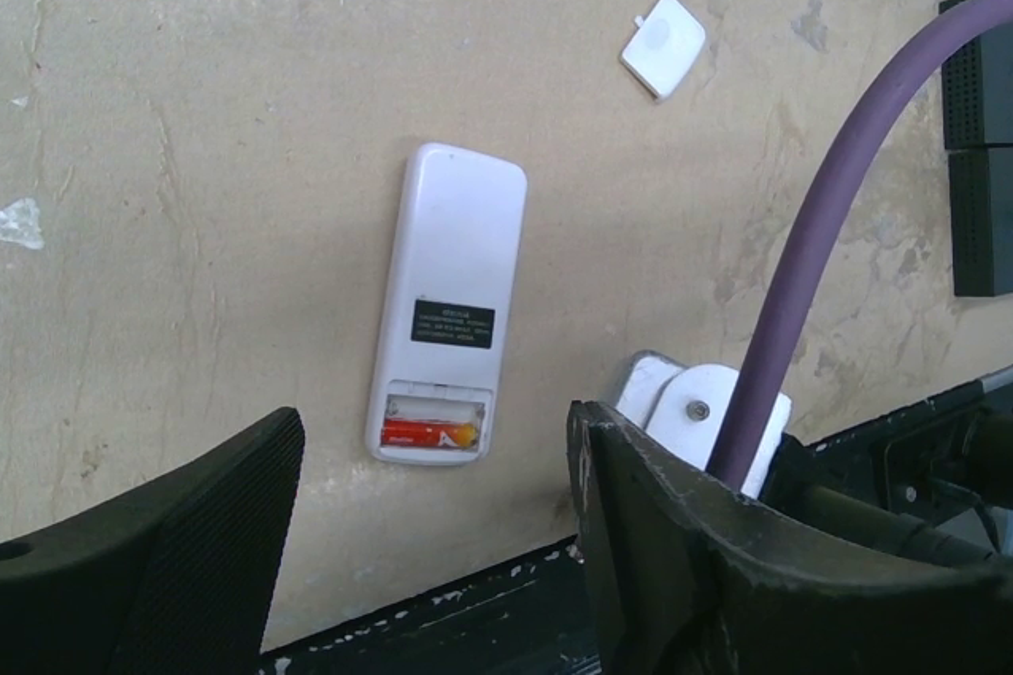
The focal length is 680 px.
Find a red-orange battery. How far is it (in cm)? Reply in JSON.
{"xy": [407, 432], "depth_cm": 28.2}
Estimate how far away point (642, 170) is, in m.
0.35
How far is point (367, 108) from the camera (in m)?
0.28
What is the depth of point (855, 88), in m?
0.42
